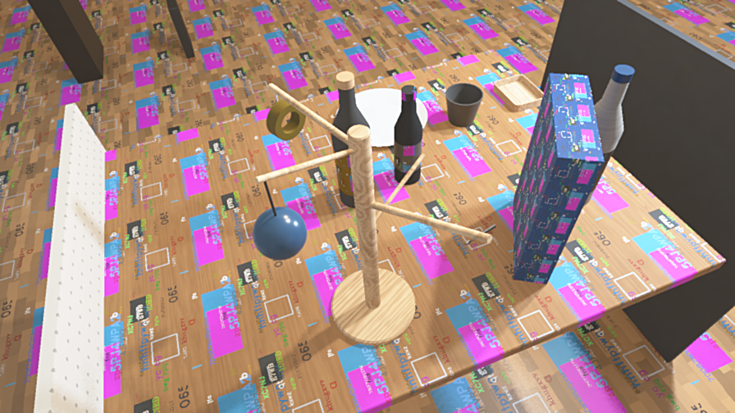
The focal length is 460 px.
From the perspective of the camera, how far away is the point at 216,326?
0.813 meters

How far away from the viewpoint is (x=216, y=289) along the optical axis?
863 mm

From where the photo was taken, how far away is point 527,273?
2.687 feet

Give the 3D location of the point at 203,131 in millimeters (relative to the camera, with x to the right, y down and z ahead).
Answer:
(-424, -194, 1176)

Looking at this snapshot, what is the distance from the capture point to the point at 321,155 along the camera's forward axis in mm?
1094

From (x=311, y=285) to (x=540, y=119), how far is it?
19.82 inches

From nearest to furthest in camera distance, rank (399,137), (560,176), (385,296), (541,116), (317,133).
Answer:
(560,176) → (541,116) → (385,296) → (399,137) → (317,133)

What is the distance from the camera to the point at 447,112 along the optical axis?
1139 mm

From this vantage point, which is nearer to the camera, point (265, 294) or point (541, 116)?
point (541, 116)

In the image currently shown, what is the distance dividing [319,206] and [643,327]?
3.779 feet

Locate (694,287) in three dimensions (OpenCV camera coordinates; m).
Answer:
(0.873, 0.216, 1.218)

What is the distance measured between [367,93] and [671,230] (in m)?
0.768

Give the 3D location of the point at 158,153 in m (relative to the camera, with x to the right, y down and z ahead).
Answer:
(-0.517, -0.131, 1.128)

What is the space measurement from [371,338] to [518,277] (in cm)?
29.3

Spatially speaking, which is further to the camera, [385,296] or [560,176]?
[385,296]

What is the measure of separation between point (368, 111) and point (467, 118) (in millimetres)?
254

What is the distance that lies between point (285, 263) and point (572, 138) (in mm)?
556

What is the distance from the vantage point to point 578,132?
2.103ft

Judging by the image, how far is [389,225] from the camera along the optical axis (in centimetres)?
94.2

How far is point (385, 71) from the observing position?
2518 millimetres

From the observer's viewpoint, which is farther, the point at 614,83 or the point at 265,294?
the point at 265,294

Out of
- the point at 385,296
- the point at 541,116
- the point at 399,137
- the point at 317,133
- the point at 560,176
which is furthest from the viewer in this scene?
the point at 317,133

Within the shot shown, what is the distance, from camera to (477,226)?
3.049ft
